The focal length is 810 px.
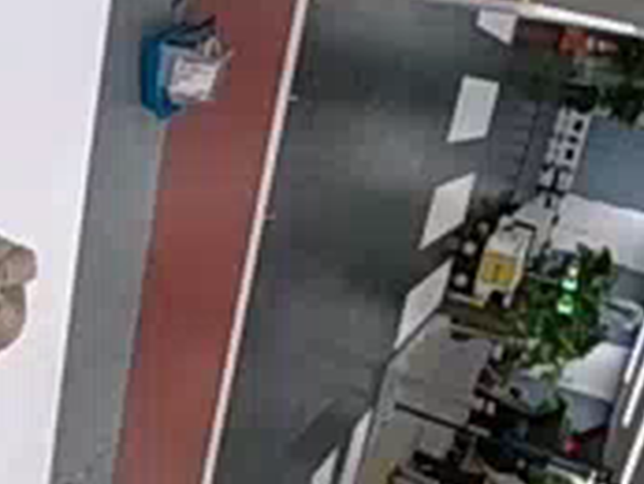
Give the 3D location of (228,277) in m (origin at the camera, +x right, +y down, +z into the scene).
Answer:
(-0.387, 0.148, 3.296)

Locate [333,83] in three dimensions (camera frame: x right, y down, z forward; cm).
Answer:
(4.3, -74.0, 385.1)

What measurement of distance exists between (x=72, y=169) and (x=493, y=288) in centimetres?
852.3

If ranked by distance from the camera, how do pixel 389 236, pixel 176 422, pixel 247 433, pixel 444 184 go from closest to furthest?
pixel 176 422 → pixel 247 433 → pixel 389 236 → pixel 444 184

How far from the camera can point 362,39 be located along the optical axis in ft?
13.459

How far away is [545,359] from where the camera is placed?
910.9 cm

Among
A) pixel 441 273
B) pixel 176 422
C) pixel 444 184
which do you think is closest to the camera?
pixel 176 422

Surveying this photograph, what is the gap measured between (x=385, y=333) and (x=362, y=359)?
1.672 ft

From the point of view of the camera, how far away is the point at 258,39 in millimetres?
2946

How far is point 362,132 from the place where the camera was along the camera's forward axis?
455.8 centimetres

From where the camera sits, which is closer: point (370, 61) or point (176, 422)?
point (176, 422)

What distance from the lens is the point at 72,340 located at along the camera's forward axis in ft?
7.561

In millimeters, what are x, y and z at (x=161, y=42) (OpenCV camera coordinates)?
(-449, -554, 2239)

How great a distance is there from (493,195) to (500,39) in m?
3.170

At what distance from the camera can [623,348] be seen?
527.27 inches

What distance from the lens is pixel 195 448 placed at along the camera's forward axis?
3.455 metres

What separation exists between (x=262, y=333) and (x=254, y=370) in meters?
0.207

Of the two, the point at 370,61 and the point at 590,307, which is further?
the point at 590,307

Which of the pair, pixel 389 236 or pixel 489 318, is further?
pixel 489 318

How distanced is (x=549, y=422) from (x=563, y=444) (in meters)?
0.250

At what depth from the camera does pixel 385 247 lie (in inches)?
229.26

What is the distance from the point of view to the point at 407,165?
5768 millimetres

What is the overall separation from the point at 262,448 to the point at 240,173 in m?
1.882
